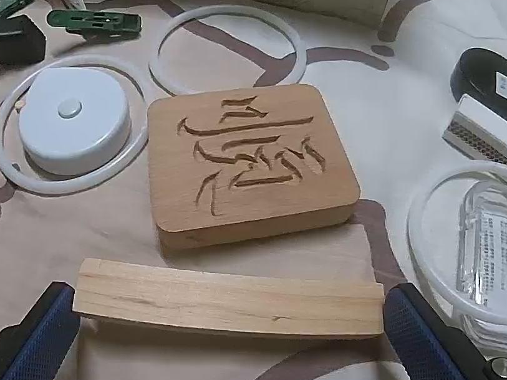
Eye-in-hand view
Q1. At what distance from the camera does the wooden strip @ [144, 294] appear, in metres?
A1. 0.107 metres

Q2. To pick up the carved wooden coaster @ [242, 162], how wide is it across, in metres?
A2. 0.073 metres

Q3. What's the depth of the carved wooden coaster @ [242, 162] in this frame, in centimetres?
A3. 14.1 centimetres

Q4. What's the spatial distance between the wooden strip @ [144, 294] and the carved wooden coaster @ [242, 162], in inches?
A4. 2.4 inches

